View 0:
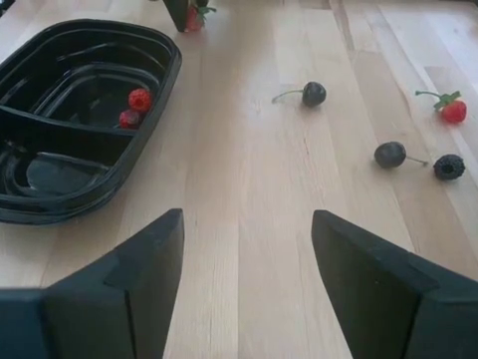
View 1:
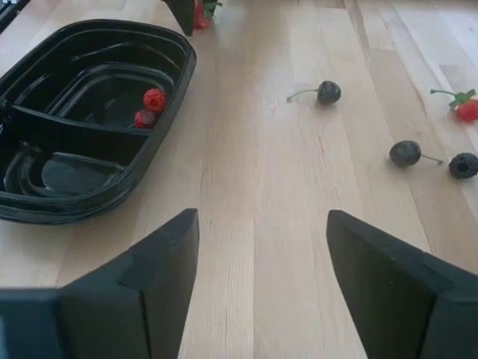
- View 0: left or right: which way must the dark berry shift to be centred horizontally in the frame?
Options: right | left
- left
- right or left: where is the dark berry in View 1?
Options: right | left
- right
